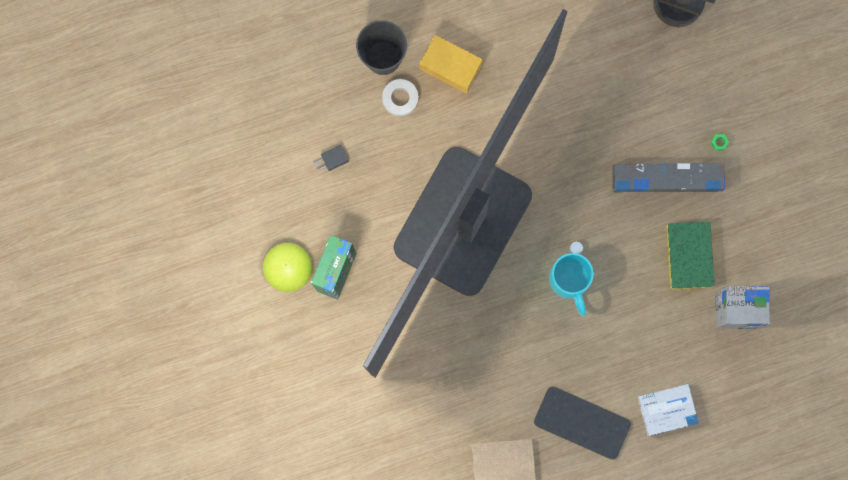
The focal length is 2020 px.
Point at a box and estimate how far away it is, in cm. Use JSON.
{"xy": [669, 177], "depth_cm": 343.2}
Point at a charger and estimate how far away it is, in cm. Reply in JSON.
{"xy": [333, 158], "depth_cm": 345.8}
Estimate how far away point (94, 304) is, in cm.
345.3
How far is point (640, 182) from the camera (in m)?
3.432
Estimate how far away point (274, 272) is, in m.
3.384
